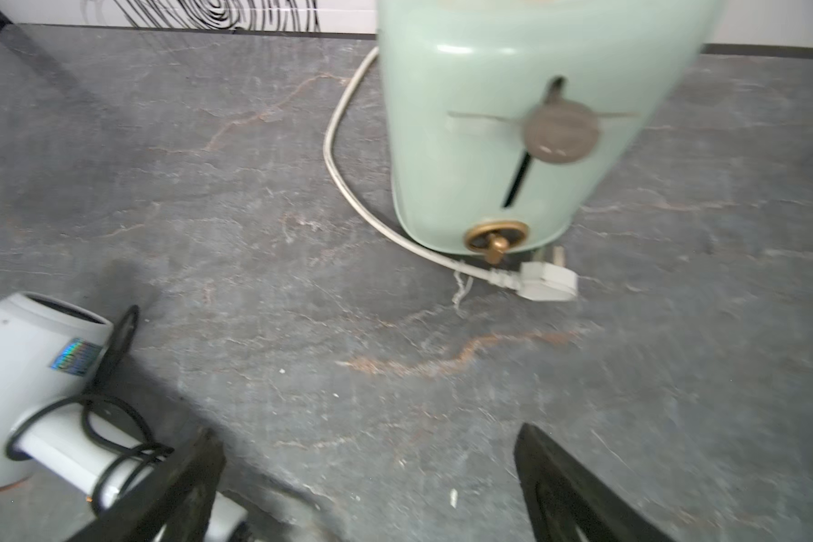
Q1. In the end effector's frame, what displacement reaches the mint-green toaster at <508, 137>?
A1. Looks like 0.057 m to the right, 0.076 m up and 0.075 m forward.

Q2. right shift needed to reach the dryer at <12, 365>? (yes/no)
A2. No.

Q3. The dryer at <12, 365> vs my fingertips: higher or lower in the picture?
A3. The dryer at <12, 365> is higher in the picture.

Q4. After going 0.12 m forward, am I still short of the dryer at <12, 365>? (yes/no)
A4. No.

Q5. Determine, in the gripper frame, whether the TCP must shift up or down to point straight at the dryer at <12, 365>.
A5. In the gripper's own frame, pointing straight at the dryer at <12, 365> requires the gripper to move down.

